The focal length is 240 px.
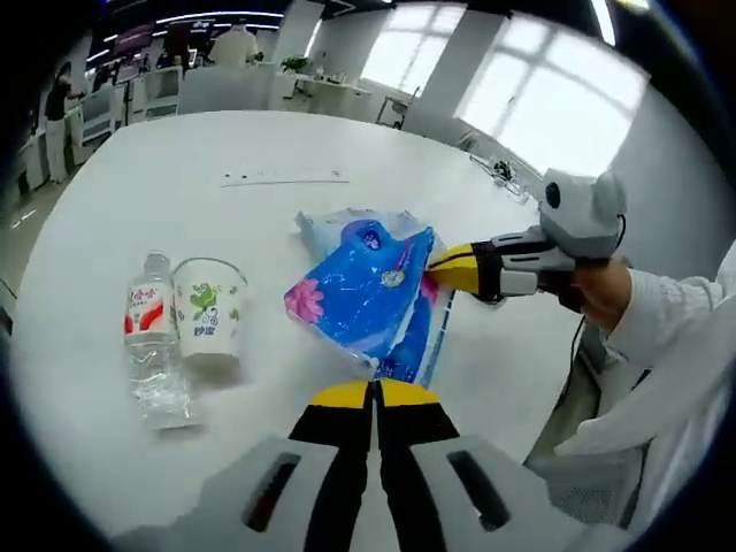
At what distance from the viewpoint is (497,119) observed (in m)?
1.913

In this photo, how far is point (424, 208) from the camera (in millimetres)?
519

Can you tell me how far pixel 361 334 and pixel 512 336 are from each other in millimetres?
310

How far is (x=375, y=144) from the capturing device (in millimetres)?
748

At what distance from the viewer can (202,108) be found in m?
0.656

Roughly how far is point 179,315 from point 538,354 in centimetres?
48.9

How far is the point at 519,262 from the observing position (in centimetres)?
17.4

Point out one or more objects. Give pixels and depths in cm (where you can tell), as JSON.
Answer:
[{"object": "water bottle", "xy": [150, 339]}, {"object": "white table", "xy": [173, 173]}, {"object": "paper cup", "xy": [211, 311], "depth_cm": 15.3}, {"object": "blue floral packet", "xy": [374, 301], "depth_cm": 16.1}]

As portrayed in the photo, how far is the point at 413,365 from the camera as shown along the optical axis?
0.157 metres

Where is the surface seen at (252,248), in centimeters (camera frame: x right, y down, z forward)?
(-15.4, -3.1, 27.8)

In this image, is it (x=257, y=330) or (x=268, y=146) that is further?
(x=268, y=146)

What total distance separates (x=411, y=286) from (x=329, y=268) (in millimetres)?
58

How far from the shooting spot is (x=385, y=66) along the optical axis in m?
2.906

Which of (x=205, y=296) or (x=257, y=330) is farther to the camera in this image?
(x=257, y=330)

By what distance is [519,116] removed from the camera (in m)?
1.719

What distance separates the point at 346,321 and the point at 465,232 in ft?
1.472

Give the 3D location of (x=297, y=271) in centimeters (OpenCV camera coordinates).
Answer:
(-9.3, -0.1, 28.2)

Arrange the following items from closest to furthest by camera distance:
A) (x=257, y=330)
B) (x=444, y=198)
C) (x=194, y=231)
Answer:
(x=257, y=330) → (x=194, y=231) → (x=444, y=198)
